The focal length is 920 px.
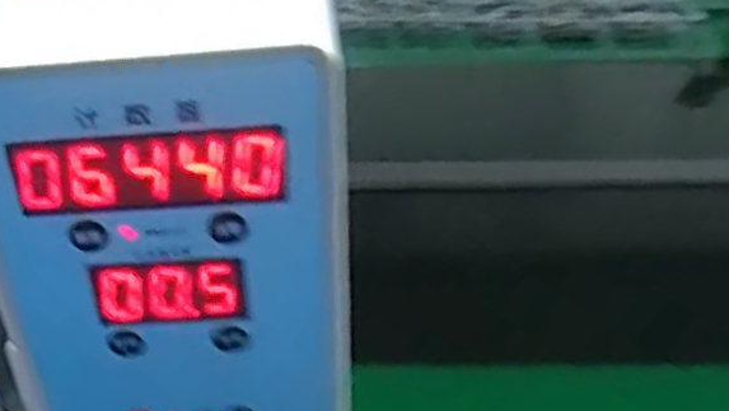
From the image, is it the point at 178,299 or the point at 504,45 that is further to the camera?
the point at 504,45

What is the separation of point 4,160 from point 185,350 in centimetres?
7.1

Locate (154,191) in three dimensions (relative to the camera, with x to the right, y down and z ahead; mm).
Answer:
(-49, -3, 212)

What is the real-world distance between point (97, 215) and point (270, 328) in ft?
0.179

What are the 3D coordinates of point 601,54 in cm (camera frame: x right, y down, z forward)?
(30.9, -19.9, 133.8)

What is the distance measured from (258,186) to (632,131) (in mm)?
1574

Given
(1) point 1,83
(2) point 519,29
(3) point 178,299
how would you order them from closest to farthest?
1. (1) point 1,83
2. (3) point 178,299
3. (2) point 519,29

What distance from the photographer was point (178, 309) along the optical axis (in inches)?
9.20

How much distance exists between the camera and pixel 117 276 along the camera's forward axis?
22.5cm

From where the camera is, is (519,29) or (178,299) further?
(519,29)

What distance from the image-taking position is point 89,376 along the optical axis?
0.245 m

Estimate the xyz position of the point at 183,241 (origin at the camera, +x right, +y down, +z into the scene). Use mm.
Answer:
(-44, 9, 220)

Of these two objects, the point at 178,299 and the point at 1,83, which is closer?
the point at 1,83

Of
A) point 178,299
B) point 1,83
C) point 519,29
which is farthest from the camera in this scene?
point 519,29

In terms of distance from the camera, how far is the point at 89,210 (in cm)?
21.3

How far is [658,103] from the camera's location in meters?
1.671

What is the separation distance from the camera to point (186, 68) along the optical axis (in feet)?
0.637

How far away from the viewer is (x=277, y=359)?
24.4 centimetres

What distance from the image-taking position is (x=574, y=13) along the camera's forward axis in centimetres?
137.4

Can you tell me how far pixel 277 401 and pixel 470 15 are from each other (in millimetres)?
1152

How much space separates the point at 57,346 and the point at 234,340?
50mm

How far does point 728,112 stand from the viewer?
1633 mm

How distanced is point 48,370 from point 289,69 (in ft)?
0.385
